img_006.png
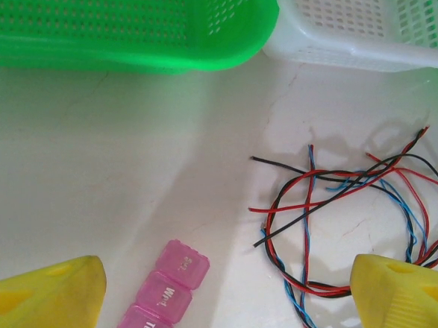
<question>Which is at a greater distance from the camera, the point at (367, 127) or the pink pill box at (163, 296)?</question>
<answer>The point at (367, 127), by depth.</answer>
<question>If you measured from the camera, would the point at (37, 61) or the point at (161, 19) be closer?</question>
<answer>Looks like the point at (37, 61).</answer>
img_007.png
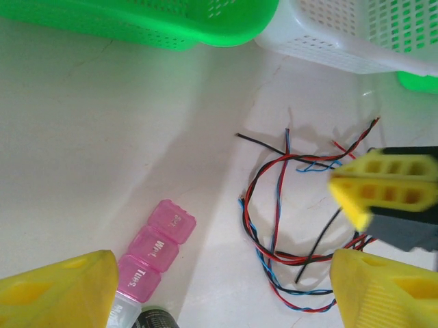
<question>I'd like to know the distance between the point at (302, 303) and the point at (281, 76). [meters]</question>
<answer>About 0.284 m apart.</answer>
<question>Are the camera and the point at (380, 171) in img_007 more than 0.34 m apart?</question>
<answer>no</answer>
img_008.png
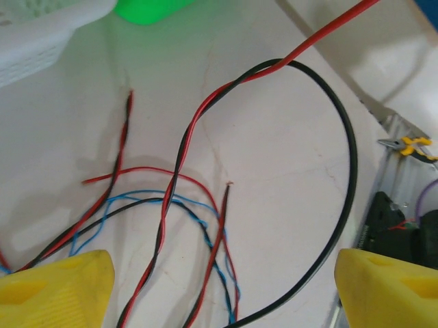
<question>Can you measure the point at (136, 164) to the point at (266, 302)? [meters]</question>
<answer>They're about 0.201 m apart.</answer>
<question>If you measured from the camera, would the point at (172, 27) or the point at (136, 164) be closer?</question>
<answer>The point at (136, 164) is nearer.</answer>
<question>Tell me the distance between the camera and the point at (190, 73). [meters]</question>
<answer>The depth is 0.329 m.</answer>
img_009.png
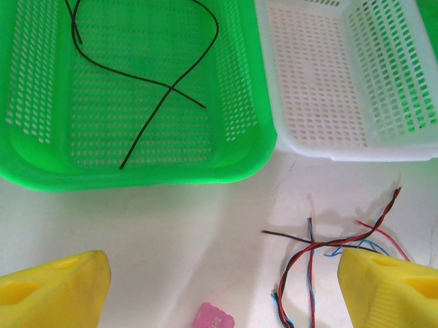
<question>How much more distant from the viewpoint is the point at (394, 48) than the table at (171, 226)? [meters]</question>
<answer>0.093 m, approximately.</answer>
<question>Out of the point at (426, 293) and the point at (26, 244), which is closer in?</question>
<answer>The point at (426, 293) is in front.</answer>
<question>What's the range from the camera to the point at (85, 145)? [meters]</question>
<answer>It's 0.317 m away.</answer>
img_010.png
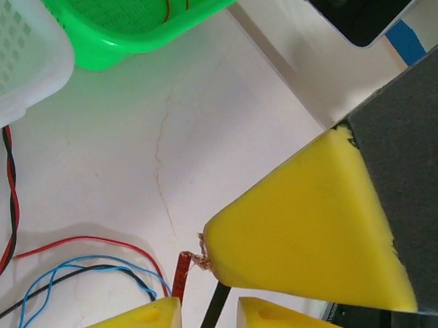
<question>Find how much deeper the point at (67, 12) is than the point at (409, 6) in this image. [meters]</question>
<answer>Something like 0.162 m.</answer>
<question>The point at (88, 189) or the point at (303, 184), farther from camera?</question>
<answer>It would be the point at (88, 189).</answer>
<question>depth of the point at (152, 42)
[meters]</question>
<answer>It's about 0.309 m away.</answer>
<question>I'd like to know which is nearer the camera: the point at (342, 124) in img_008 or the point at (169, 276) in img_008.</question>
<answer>I'd say the point at (169, 276) in img_008.</answer>
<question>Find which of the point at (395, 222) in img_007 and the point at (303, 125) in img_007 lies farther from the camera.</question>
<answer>The point at (303, 125) in img_007, I'd say.</answer>
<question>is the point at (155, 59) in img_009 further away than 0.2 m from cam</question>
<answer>yes</answer>
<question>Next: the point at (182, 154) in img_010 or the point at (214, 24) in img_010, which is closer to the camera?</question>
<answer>The point at (182, 154) in img_010 is closer to the camera.</answer>
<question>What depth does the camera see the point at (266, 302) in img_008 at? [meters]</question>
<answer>It's about 0.287 m away.</answer>
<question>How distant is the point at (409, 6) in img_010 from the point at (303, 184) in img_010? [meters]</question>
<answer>About 0.078 m, straight-line.</answer>
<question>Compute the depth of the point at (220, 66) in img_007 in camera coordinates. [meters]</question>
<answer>It's 0.302 m away.</answer>
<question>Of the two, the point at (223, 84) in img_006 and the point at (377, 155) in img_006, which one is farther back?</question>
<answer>Looks like the point at (377, 155) in img_006.</answer>
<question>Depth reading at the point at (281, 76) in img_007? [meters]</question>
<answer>The camera is 0.338 m from the point at (281, 76) in img_007.</answer>
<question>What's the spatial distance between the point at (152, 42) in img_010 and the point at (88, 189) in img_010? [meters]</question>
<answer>roughly 0.147 m</answer>
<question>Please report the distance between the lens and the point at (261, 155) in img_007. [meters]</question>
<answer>Around 0.317 m.</answer>
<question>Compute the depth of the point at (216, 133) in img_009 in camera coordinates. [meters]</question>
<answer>Its depth is about 0.361 m.</answer>
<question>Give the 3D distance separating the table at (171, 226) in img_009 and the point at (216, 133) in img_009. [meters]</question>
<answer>It's about 0.133 m.</answer>
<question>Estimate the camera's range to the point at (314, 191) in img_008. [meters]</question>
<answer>Around 0.370 m.</answer>
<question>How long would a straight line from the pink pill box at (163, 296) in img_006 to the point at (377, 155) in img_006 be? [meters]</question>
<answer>Looks like 0.286 m.</answer>
